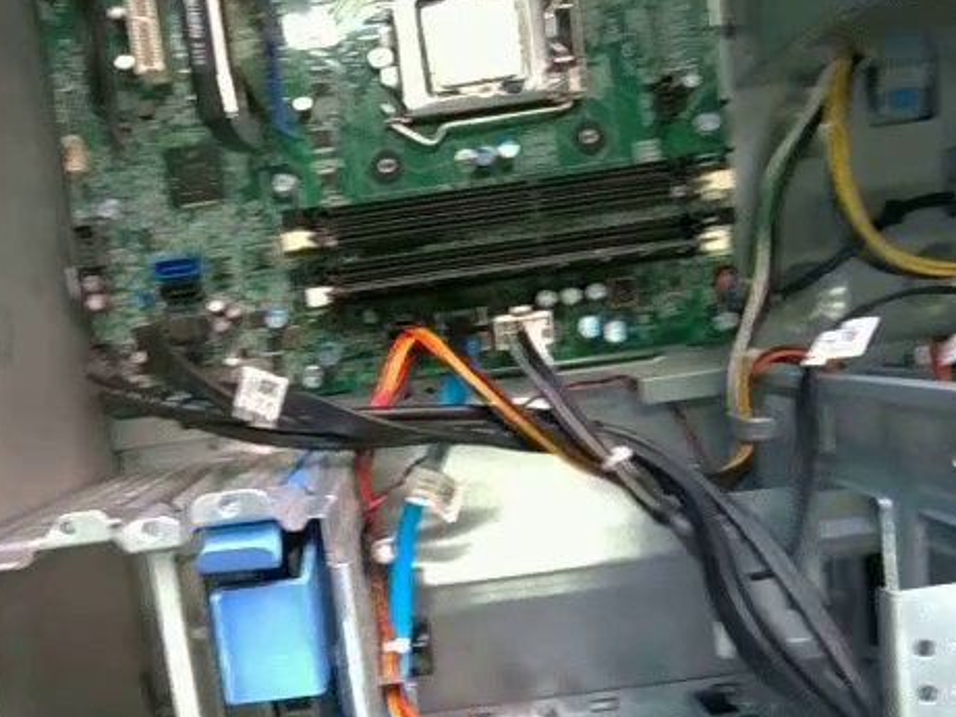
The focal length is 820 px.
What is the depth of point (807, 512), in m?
0.248
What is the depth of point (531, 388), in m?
0.276
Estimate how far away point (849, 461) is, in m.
0.240
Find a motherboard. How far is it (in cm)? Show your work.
Location: (343, 133)
Opposite edges: (63, 159), (726, 159)
Span in the image = 726 − 63 = 663 px
Actual span ≈ 24.3 cm
Depth = focal length × actual span ÷ span in the image = 820 × 24.3 ÷ 663 = 30.1 cm
